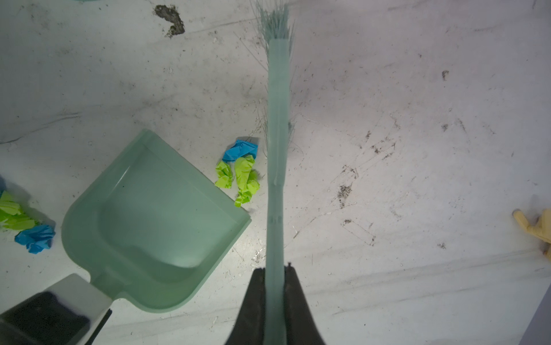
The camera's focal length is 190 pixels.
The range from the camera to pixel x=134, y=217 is 21.2 cm.
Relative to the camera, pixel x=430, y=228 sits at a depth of 25.1 cm.
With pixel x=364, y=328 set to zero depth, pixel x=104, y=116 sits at -6.6 cm.
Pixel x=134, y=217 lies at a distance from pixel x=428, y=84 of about 35.9 cm.
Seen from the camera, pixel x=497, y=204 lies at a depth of 25.3 cm.
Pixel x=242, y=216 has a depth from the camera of 22.9 cm.
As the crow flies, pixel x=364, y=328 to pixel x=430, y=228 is 15.6 cm.
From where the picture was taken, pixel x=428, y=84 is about 22.2 cm away.
